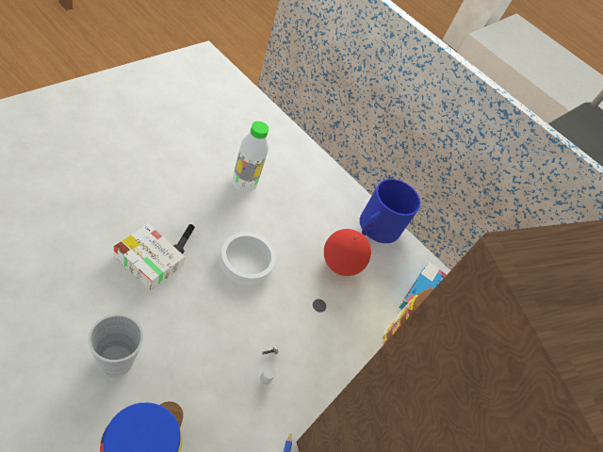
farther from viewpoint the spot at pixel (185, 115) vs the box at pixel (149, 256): spot at pixel (185, 115)
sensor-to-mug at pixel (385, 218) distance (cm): 96.6
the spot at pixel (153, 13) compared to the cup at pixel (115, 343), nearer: cup at pixel (115, 343)
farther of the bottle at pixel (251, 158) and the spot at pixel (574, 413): bottle at pixel (251, 158)
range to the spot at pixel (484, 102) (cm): 106.4
